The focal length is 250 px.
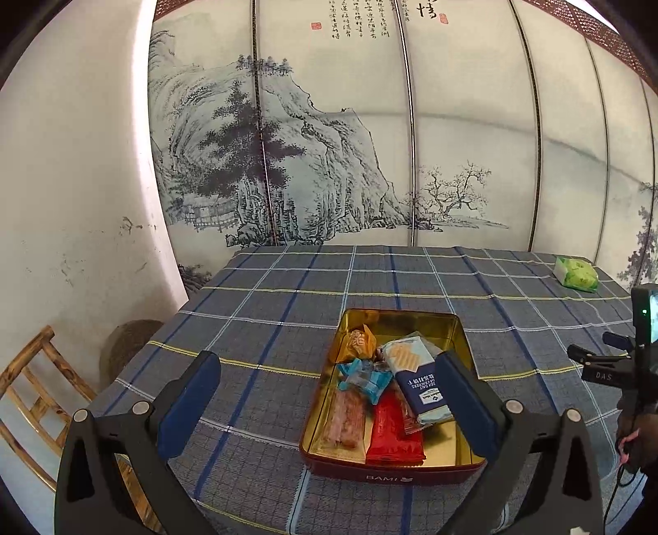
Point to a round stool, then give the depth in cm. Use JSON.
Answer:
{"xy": [127, 341], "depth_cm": 71.1}

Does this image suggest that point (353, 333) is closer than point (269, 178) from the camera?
Yes

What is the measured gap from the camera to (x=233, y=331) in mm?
425

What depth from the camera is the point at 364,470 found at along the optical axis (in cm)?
17.1

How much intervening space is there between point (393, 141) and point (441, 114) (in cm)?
20.0

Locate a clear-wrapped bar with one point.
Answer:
(345,423)

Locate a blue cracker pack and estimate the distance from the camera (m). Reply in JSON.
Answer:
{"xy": [420, 382], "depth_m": 0.243}

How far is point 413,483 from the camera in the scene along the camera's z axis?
176 mm

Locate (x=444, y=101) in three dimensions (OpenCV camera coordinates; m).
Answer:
(0.385, -0.588, 0.616)

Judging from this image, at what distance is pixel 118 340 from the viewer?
679mm

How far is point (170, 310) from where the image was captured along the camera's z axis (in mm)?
1046

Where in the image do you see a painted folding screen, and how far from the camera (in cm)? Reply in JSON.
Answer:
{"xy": [369, 144], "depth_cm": 72.8}

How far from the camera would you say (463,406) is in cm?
7.6

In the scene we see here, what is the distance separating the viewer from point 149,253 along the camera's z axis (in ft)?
2.991

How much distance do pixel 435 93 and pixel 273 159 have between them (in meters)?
0.599

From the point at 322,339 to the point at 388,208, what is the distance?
58.7 cm

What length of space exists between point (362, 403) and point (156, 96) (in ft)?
3.914

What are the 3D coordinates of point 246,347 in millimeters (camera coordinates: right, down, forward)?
(-131, 109, 388)

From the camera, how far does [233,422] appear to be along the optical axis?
0.261 meters

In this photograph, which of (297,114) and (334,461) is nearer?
(334,461)

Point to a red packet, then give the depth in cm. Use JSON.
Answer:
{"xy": [394, 436], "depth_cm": 22.2}

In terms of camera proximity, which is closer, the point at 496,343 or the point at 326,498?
the point at 326,498

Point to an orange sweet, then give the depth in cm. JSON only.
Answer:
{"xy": [357, 341], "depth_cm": 33.7}
